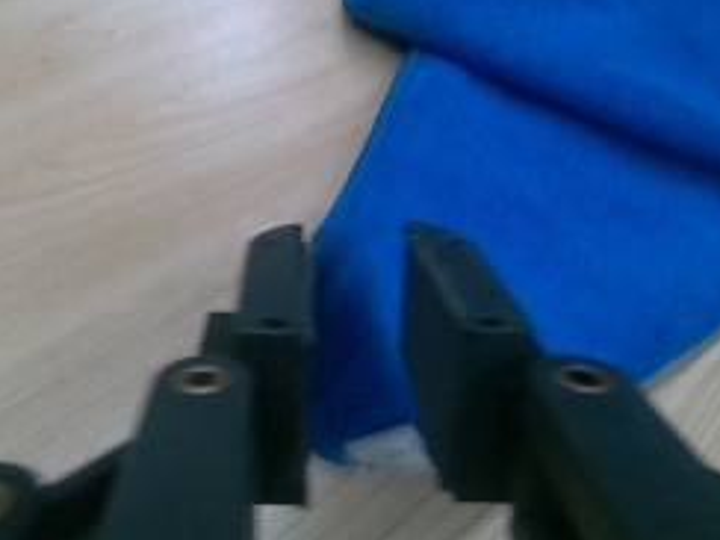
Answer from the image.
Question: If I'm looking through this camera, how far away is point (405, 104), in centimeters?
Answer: ~23.1 cm

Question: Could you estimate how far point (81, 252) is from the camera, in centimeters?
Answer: ~18.8 cm

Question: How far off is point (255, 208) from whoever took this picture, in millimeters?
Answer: ~206 mm

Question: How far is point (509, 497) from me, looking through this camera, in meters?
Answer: ~0.083 m

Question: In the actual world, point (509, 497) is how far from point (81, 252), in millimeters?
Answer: ~151 mm

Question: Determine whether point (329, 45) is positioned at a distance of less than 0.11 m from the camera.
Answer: no

